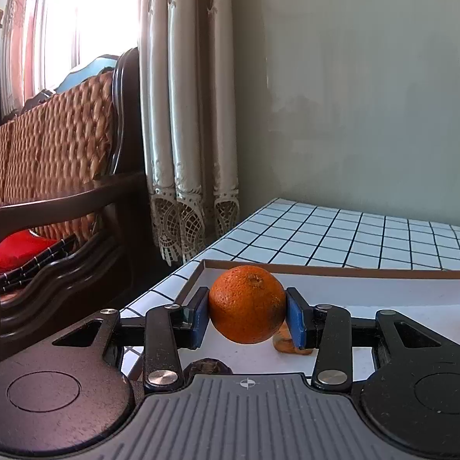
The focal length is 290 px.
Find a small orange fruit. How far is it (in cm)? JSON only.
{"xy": [247, 296], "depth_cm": 12.8}
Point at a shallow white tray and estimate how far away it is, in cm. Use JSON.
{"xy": [438, 300], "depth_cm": 25.6}
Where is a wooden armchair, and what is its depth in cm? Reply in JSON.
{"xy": [64, 172], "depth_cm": 72.1}
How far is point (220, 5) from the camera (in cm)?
47.5
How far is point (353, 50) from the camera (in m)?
0.472
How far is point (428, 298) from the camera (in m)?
0.258
